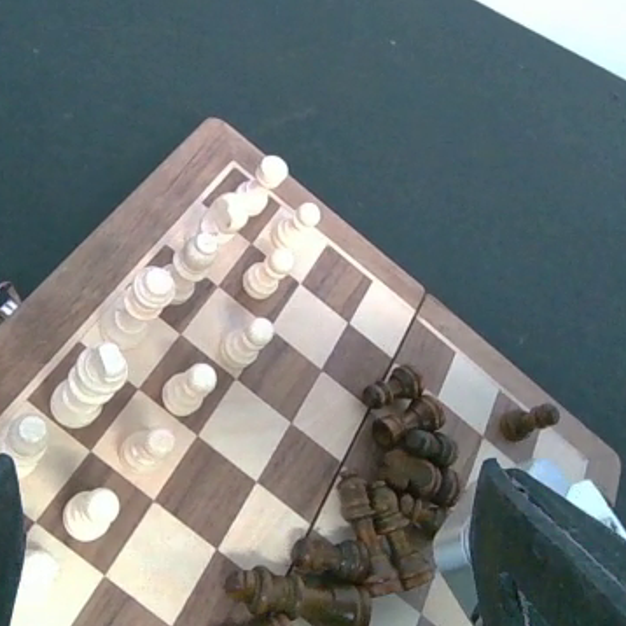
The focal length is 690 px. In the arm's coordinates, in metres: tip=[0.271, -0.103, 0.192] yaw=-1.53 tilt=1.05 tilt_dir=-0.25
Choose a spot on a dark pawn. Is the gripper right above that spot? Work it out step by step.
Dark pawn: at (404, 383)
Where the gripper would land: (29, 593)
Gap right in the picture ≈ 0.148 m
Gap up in the picture ≈ 0.092 m
Picture right, in the arm's axes = (cos(yaw), sin(yaw)) = (cos(-1.53), sin(-1.53)) = (0.041, -0.999)
Picture up, in the arm's axes = (-sin(yaw), cos(yaw)) = (0.999, 0.041)
Move = gap right × picture right + gap up × picture up = 0.148 × (0.041, -0.999) + 0.092 × (0.999, 0.041) = (0.098, -0.144) m
Goal = tip + move = (0.271, -0.103) + (0.098, -0.144) = (0.369, -0.247) m
Distance to move = √(0.098² + (-0.144)²) = 0.174 m
Lined up (within 0.02 m)? 0.174 ≥ 0.02, so no
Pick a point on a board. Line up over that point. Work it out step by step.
Board: at (245, 485)
Where the gripper would land: (29, 593)
Gap right in the picture ≈ 0.077 m
Gap up in the picture ≈ 0.043 m
Picture right, in the arm's axes = (cos(yaw), sin(yaw)) = (cos(-1.53), sin(-1.53)) = (0.041, -0.999)
Picture up, in the arm's axes = (-sin(yaw), cos(yaw)) = (0.999, 0.041)
Move = gap right × picture right + gap up × picture up = 0.077 × (0.041, -0.999) + 0.043 × (0.999, 0.041) = (0.046, -0.075) m
Goal = tip + move = (0.271, -0.103) + (0.046, -0.075) = (0.317, -0.178) m
Distance to move = √(0.046² + (-0.075)²) = 0.088 m
Already lined up (within 0.02 m)? 0.088 ≥ 0.02, so no
